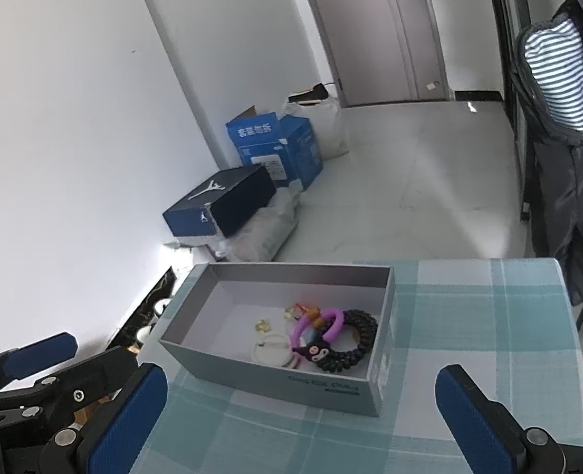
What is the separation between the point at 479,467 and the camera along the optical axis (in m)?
0.060

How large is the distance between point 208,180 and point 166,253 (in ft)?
1.127

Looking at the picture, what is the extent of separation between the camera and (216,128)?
137.7cm

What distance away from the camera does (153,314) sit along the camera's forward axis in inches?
41.32

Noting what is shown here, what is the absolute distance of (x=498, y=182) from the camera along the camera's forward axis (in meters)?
1.084

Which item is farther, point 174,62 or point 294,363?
point 174,62

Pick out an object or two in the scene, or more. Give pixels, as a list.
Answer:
- black band (355,347)

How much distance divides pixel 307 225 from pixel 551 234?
93.3 centimetres

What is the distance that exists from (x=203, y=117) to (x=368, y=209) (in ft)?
2.602

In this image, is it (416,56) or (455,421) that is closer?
(455,421)

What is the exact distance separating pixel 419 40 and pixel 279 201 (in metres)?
1.676

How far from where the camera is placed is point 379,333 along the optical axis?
0.192m

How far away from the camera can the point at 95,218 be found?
35.75 inches

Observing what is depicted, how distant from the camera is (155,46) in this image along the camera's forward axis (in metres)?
1.026

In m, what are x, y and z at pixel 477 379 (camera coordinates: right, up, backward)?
(0.140, -0.104, -0.199)

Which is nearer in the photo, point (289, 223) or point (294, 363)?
point (294, 363)

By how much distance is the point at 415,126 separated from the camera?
1.723m

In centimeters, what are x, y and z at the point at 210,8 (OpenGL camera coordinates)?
(-39.6, 112.0, -126.4)
